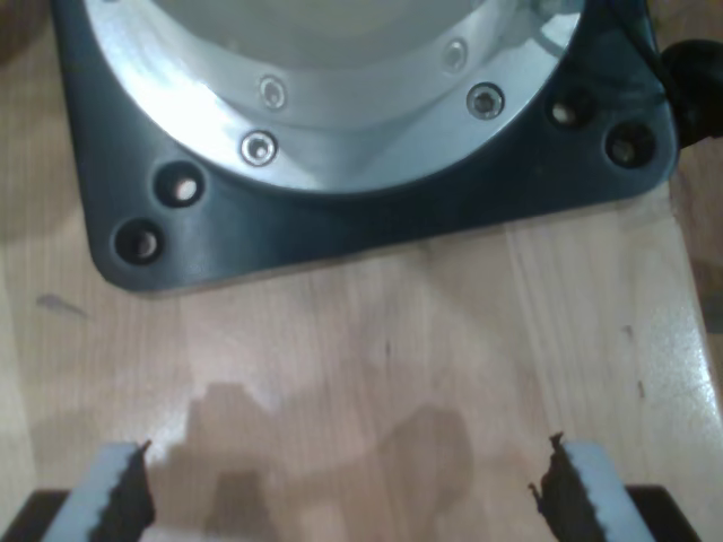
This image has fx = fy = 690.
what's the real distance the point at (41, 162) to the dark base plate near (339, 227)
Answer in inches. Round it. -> 3
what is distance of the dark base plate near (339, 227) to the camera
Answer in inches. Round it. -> 7
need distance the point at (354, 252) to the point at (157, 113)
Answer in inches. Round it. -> 2
